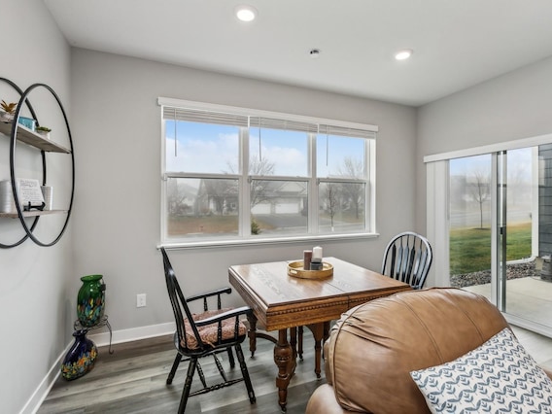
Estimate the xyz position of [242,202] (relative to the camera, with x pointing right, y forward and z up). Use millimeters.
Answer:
(-370, 3257, 49)

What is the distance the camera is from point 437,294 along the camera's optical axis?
120 cm

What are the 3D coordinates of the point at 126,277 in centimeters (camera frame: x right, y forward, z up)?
(-140, 278, -67)

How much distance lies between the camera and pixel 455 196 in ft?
12.0

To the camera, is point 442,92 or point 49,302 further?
point 442,92

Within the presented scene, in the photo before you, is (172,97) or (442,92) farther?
(442,92)

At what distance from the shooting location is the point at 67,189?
248 cm

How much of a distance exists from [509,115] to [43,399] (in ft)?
15.6

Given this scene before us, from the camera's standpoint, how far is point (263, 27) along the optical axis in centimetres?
229

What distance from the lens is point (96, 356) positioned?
94.6 inches

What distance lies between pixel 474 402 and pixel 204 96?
10.2 feet

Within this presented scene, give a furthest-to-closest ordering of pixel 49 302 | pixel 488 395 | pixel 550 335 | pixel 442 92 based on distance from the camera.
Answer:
pixel 442 92 → pixel 550 335 → pixel 49 302 → pixel 488 395

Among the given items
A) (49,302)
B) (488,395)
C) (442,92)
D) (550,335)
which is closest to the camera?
(488,395)

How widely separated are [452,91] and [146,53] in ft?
11.5

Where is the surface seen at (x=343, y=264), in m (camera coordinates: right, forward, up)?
(0.62, 2.60, -0.53)

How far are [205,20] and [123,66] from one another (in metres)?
1.05

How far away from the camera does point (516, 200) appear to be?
3017 mm

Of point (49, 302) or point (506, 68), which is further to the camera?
point (506, 68)

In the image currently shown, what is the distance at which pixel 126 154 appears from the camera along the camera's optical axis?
279 centimetres

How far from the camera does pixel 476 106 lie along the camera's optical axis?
3299 mm

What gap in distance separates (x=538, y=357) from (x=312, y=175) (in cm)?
275

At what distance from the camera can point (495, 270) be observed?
10.5 feet

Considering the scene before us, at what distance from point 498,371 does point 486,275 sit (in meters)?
3.02
